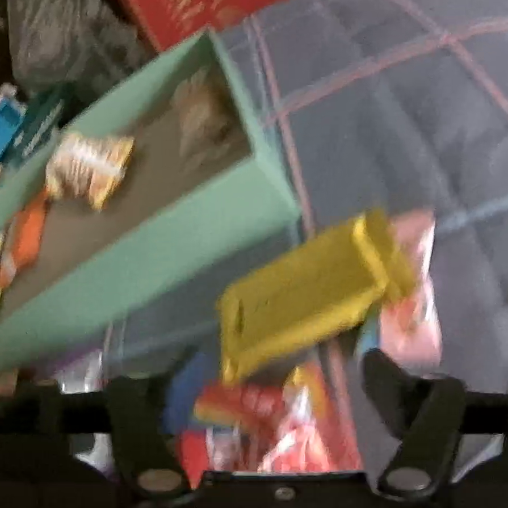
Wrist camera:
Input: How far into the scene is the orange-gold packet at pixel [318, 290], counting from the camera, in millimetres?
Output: 203 mm
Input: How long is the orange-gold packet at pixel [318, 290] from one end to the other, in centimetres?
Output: 10.0 cm
